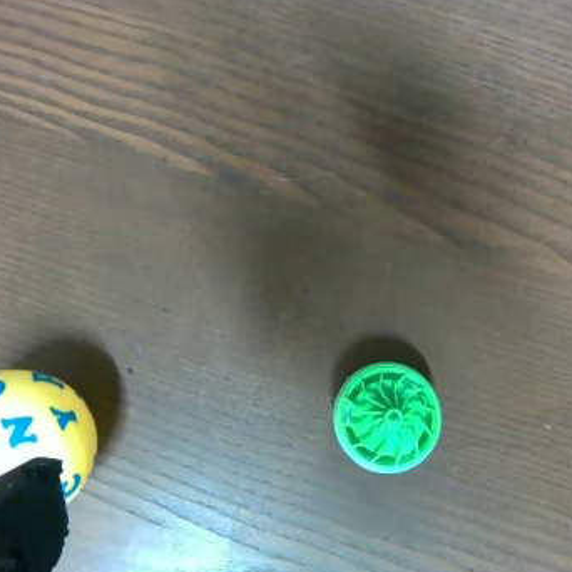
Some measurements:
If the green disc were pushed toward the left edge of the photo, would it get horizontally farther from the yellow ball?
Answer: no
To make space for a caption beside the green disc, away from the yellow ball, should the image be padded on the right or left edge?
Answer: right
